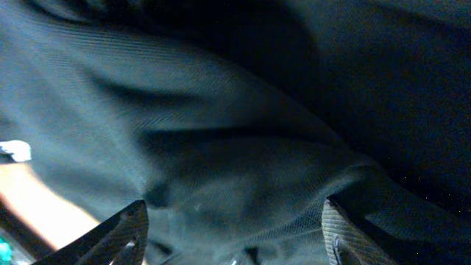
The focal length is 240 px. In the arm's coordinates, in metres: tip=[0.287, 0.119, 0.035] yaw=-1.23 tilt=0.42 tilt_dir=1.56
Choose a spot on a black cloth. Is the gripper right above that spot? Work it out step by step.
Black cloth: at (174, 112)
Spot straight below the gripper: (249, 195)
Error right in the picture ≈ -0.037 m
Error up in the picture ≈ 0.037 m
Picture right, in the arm's axes = (cos(yaw), sin(yaw)) = (cos(-1.23), sin(-1.23)) = (0.334, -0.942)
Picture up, in the arm's axes = (-sin(yaw), cos(yaw)) = (0.942, 0.334)
Move = error right × picture right + error up × picture up = -0.037 × (0.334, -0.942) + 0.037 × (0.942, 0.334) = (0.022, 0.047) m
Target = tip + move = (0.287, 0.119) + (0.022, 0.047) = (0.309, 0.166) m
Length of the move = √(0.022² + 0.047²) = 0.052 m
Lined up (within 0.02 m)? 0.052 ≥ 0.02, so no
